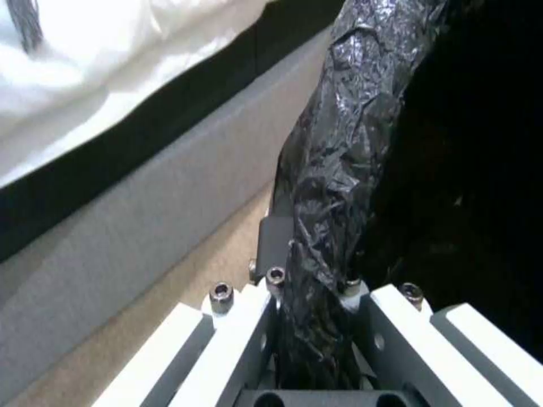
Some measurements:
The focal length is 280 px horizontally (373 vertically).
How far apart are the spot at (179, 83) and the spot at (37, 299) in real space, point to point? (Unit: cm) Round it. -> 29 centimetres
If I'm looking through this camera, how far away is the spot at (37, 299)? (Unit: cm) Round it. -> 36 centimetres
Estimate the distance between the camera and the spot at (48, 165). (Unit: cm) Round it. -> 29 centimetres
